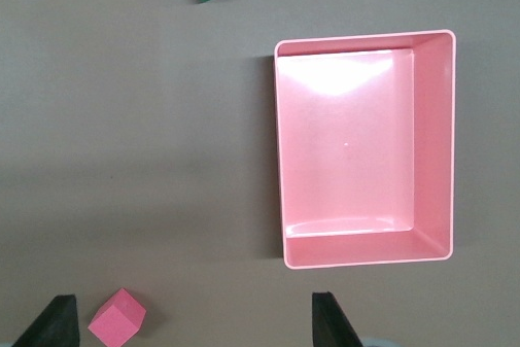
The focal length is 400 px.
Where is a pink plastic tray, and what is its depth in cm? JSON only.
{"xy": [367, 101], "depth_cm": 63.6}
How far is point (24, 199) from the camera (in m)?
0.67
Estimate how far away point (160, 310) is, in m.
0.69
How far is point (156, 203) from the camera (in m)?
0.67
